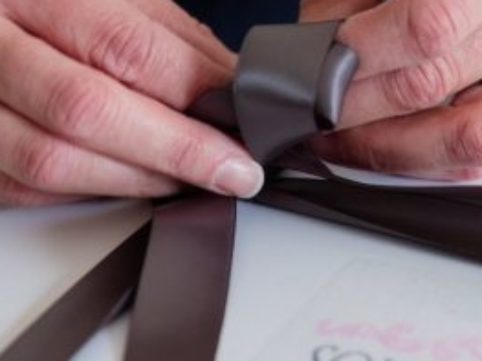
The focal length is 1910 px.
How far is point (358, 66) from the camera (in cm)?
57.1
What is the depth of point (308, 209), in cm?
59.5
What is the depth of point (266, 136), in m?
0.576
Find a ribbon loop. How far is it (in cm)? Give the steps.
Position in the image: (290, 85)
Endpoints: (251, 153), (327, 21)
Apparent span = √((327 − 251)² + (153 − 21)²) = 152 px
Physical span ≈ 4.5 cm
Depth = focal length × physical span ÷ apparent span = 1910 × 4.5 ÷ 152 = 56.5 cm
